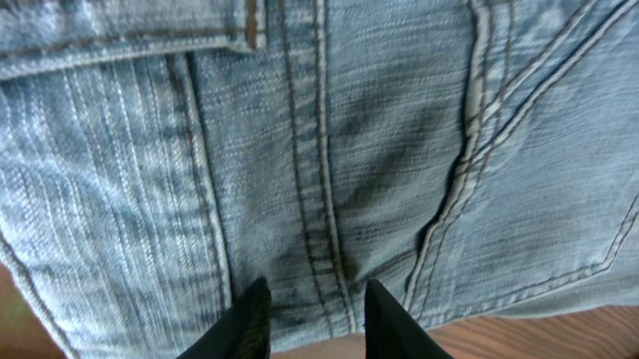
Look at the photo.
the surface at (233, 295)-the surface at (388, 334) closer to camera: The surface at (388, 334).
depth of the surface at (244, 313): 2.8 inches.
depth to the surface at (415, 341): 2.4 inches.
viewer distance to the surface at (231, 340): 2.4 inches.
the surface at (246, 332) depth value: 2.6 inches.
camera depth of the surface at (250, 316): 2.8 inches.
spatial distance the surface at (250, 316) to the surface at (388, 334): 1.2 inches.
